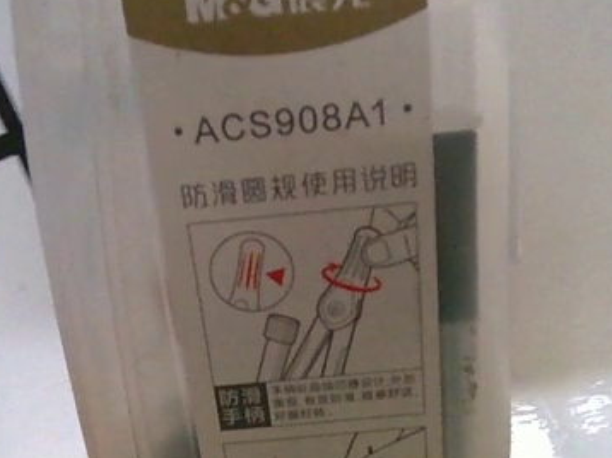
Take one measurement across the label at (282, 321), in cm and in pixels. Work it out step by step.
Real size ≈ 2.6 cm
Edge pixels: (177, 333), (439, 304)
Size in the image = sqrt((439 - 177)^2 + (333 - 304)^2) = 264 px
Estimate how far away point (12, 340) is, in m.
0.124
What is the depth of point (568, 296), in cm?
10.4
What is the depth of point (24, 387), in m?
0.127
